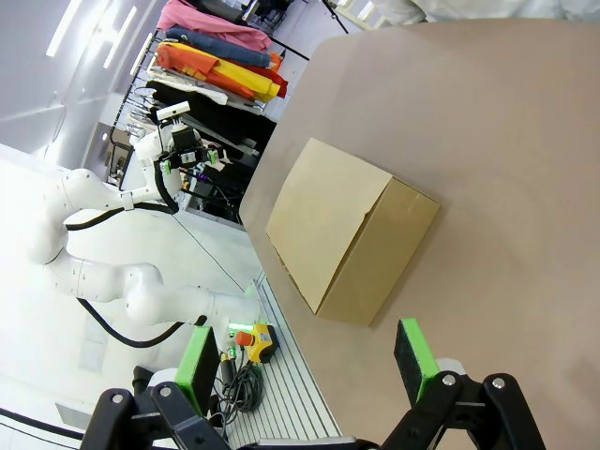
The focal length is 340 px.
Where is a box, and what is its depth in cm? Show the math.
Location: (347, 227)
Edge pixels: (303, 296), (378, 167)
Apparent span = sqrt((378 - 303)^2 + (296 - 167)^2) = 149 px
Physical span ≈ 17.8 cm
Depth = focal length * physical span / apparent span = 340 * 17.8 / 149 = 40.6 cm
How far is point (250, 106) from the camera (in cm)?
197.9
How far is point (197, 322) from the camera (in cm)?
92.4
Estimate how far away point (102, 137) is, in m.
5.378
